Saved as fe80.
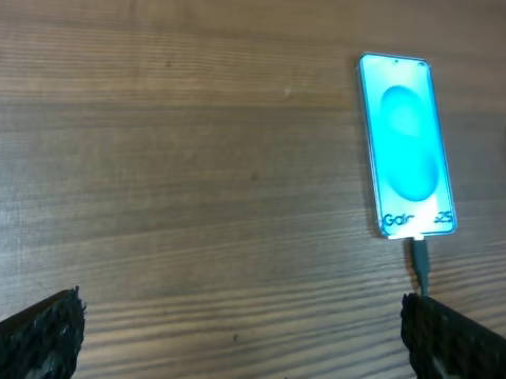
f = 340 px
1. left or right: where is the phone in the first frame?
right
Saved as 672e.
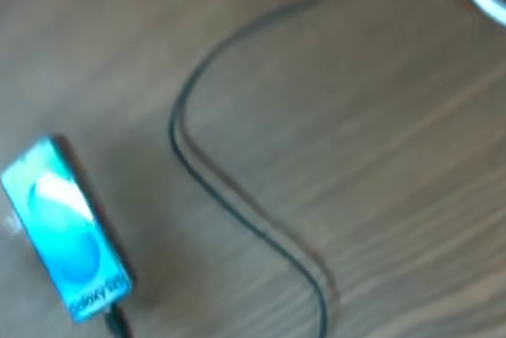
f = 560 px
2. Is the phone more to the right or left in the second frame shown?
left
